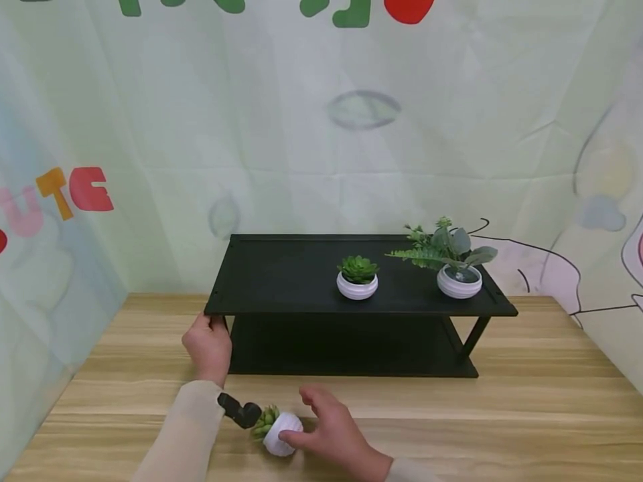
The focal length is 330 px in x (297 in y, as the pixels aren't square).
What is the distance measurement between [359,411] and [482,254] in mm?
333

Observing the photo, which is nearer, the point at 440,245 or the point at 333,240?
the point at 440,245

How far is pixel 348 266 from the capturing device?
50.2cm

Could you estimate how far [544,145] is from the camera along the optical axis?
0.59 meters

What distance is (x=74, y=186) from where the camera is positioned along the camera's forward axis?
1.822ft

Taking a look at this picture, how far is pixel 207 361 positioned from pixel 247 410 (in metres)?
0.09

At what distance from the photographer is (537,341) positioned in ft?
2.26

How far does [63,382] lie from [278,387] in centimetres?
37.5

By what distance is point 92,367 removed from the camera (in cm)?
57.5

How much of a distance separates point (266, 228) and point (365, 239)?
0.20 m

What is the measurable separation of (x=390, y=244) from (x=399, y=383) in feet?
0.92

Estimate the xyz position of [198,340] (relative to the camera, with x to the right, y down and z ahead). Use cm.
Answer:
(-17.4, 15.6, 45.1)

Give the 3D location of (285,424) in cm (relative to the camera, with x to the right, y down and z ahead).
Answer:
(-5.2, 29.1, 46.5)

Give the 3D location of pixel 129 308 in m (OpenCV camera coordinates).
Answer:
(-0.430, 0.168, 0.703)

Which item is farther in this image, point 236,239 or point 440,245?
point 236,239

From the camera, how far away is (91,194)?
57.3cm

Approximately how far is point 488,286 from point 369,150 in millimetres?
315

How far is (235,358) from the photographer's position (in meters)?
0.65

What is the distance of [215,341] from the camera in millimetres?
460

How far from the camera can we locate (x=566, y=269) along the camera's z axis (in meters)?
0.73
